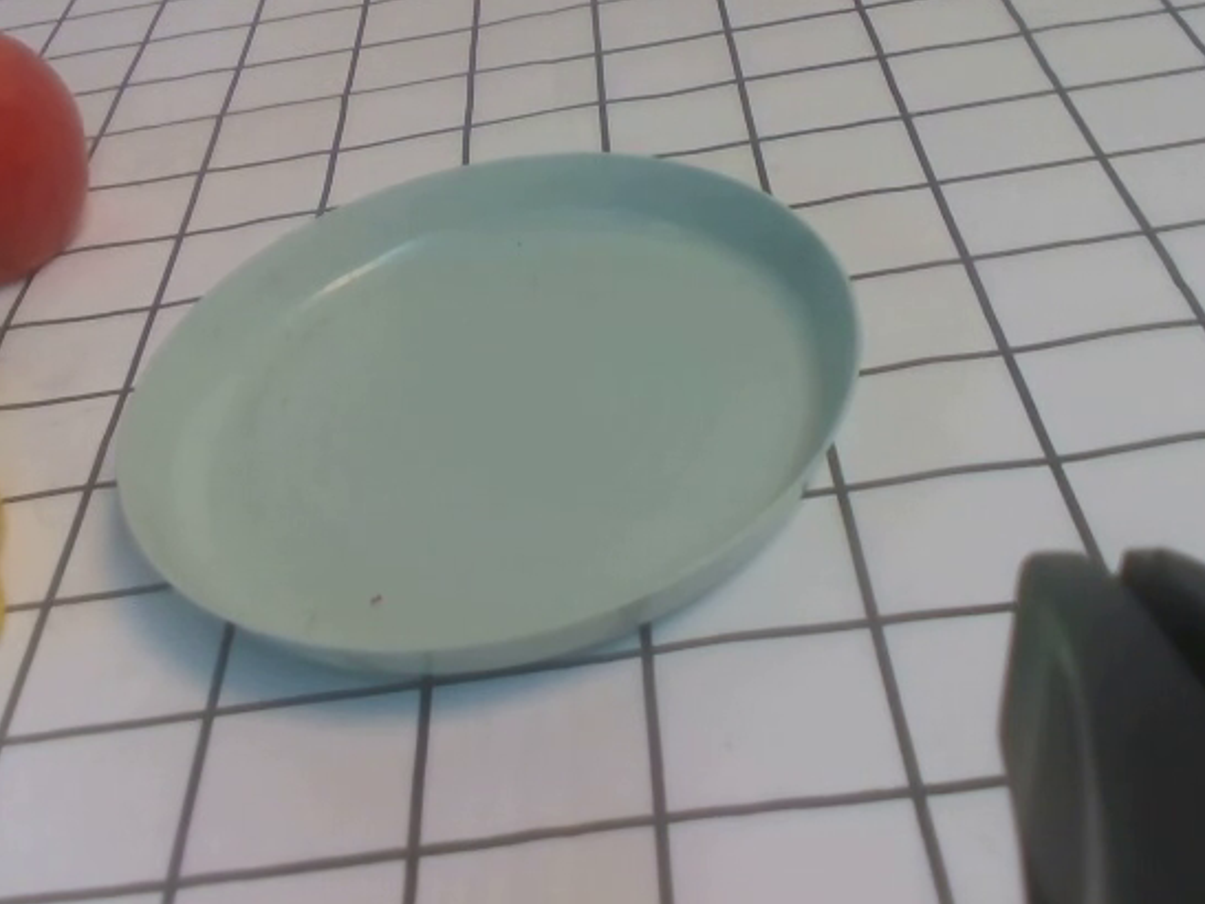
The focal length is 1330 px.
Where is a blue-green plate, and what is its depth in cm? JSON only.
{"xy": [241, 558], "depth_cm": 34.3}
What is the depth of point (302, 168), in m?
0.49
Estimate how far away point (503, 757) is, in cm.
29.2
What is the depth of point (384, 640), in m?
0.32
